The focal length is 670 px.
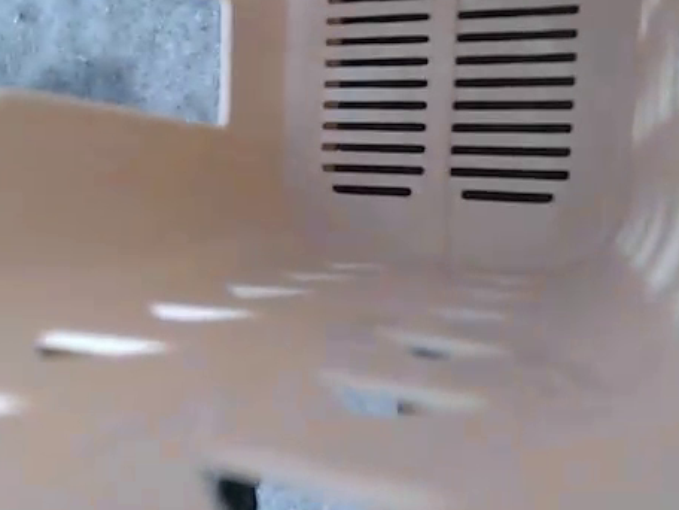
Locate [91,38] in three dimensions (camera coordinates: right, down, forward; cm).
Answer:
(-7.0, -6.1, 18.9)

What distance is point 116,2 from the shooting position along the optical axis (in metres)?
0.183

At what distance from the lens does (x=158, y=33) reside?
180 mm

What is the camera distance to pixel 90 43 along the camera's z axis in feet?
0.622

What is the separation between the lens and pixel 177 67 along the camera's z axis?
0.589ft

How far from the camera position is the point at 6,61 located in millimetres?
203

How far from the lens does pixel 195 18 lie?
0.175 metres

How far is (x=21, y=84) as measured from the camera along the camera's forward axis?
20.2cm

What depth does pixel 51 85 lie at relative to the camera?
19.8 centimetres

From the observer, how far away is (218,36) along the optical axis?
0.174 m
